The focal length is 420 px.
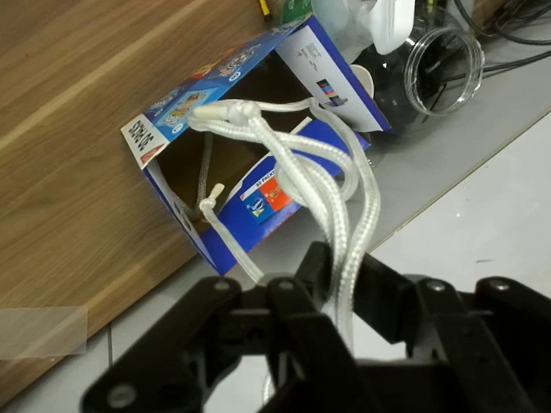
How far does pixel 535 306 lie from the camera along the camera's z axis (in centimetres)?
11.7

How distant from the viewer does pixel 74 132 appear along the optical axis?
59.8 cm

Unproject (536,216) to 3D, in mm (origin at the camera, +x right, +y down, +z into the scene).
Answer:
(284, 11, 473)

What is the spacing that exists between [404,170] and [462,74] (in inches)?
8.53

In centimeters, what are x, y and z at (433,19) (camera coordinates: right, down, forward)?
(23.8, -28.3, 64.9)

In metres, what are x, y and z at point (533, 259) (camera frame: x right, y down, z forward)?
(0.258, 0.053, 0.434)

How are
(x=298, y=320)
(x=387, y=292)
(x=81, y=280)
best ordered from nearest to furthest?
(x=298, y=320), (x=387, y=292), (x=81, y=280)

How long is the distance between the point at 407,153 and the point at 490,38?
32.7 centimetres

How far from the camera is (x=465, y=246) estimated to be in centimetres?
48.9

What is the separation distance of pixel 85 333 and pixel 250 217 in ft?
1.363

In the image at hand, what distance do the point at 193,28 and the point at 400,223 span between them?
406mm

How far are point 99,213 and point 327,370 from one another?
0.634 meters

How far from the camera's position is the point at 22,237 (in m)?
0.618

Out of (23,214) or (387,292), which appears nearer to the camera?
(387,292)

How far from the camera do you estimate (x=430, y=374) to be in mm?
90

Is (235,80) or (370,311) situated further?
(235,80)

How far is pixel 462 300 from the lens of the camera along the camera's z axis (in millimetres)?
119

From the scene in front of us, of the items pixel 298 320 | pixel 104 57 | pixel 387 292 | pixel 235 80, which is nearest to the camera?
pixel 298 320

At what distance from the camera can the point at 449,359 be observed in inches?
3.47

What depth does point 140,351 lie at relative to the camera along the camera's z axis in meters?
0.094

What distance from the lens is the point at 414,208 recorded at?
23.06 inches

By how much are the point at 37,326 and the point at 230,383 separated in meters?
0.686
